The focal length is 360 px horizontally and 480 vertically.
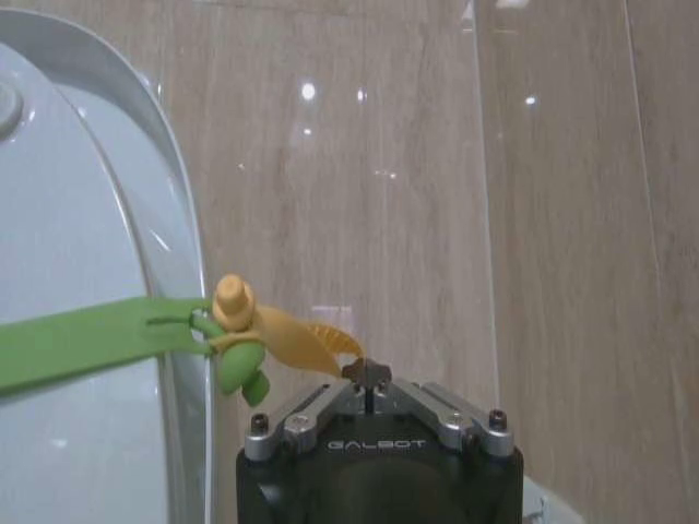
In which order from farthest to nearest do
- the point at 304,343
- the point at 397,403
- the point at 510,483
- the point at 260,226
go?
the point at 260,226, the point at 304,343, the point at 397,403, the point at 510,483

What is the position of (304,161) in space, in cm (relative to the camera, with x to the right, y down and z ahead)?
(-8.6, -14.0, 63.9)

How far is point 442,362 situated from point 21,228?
56.9cm

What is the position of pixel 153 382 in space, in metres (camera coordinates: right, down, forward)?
(-0.087, 0.038, 0.154)

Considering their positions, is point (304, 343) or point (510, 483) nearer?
point (510, 483)

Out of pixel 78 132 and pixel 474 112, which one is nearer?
pixel 78 132

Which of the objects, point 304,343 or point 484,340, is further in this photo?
point 484,340

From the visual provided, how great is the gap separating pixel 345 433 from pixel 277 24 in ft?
2.216

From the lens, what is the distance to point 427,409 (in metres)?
0.143

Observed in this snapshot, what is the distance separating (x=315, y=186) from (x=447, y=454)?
1.775 ft

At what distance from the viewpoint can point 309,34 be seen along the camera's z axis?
2.220 feet

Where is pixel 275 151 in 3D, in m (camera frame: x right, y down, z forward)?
(-0.137, -0.152, 0.636)

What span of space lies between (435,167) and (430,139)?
0.140 ft

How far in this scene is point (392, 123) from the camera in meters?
0.669

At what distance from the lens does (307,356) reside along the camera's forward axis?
200 mm

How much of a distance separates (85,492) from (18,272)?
0.307 feet

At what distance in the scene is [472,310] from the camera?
2.099 ft

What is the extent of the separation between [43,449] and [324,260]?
18.93 inches

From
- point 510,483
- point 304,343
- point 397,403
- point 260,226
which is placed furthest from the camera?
point 260,226

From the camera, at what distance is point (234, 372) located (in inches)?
6.19

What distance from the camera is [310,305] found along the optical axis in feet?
1.921

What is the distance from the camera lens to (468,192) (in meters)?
0.667

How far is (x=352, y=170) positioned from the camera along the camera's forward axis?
0.647 m
